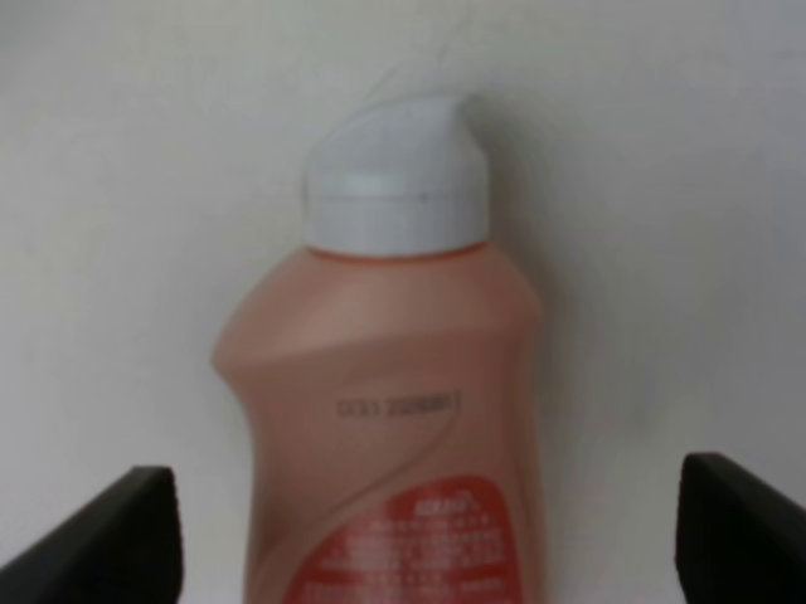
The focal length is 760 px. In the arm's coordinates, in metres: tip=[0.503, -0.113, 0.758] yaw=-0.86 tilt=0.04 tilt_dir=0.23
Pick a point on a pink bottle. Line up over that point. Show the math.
Pink bottle: at (392, 417)
Where the gripper would land: (432, 502)
Error right in the image ≈ -0.006 m
Error up in the image ≈ 0.016 m
Image right, in the arm's axes = (cos(yaw), sin(yaw)) = (cos(-0.86), sin(-0.86)) = (0.652, -0.758)
Image up, in the arm's axes = (-sin(yaw), cos(yaw)) = (0.758, 0.652)
Move = error right × image right + error up × image up = -0.006 × (0.652, -0.758) + 0.016 × (0.758, 0.652) = (0.008, 0.015) m
Target = tip + move = (0.503, -0.113) + (0.008, 0.015) = (0.511, -0.098) m
Length of the move = √(0.008² + 0.015²) = 0.017 m
Lined up before moving (within 0.02 m)? 0.017 < 0.02, so yes
